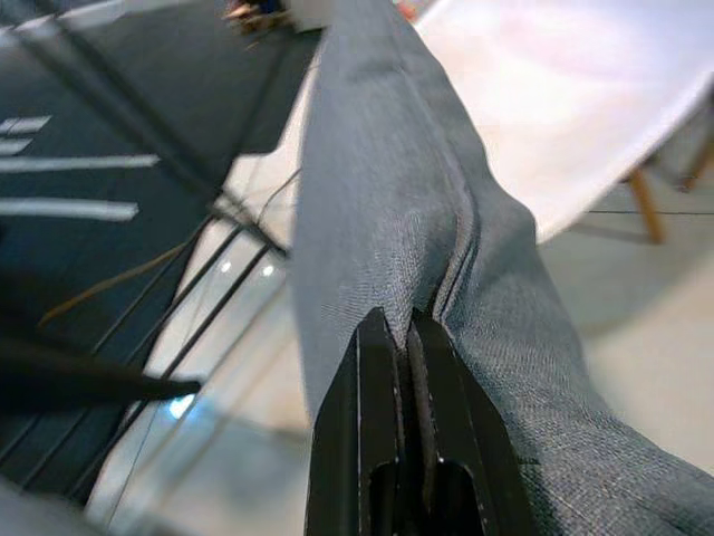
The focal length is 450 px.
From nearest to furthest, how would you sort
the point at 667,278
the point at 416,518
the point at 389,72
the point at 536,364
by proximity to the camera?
the point at 416,518 < the point at 536,364 < the point at 389,72 < the point at 667,278

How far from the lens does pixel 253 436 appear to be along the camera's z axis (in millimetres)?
917

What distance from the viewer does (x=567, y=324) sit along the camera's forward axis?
138 mm

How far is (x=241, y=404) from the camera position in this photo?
96.2 cm

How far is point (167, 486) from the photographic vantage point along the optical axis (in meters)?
0.92

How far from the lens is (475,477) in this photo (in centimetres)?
6.2

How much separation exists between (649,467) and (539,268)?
3.14 inches

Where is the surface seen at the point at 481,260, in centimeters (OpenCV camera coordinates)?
(3.6, -0.1, 13.1)

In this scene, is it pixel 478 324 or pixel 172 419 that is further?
pixel 172 419

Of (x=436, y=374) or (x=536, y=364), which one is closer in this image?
(x=436, y=374)

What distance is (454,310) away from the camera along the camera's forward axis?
0.386 ft

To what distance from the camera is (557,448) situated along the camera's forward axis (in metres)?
0.09

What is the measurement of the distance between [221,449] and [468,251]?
36.96 inches

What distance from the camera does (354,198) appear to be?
175mm

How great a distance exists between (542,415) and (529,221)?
0.09m

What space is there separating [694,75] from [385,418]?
0.54m

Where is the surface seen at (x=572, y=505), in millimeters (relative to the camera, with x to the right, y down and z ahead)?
(37, 42, 79)

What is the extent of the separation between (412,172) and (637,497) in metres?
0.11

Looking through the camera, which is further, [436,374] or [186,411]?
[186,411]

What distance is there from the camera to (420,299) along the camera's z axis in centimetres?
11.5

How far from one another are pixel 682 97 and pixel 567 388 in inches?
18.69

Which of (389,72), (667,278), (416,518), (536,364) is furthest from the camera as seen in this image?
(667,278)

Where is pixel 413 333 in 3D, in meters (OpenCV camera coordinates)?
(0.012, 0.015, 0.095)
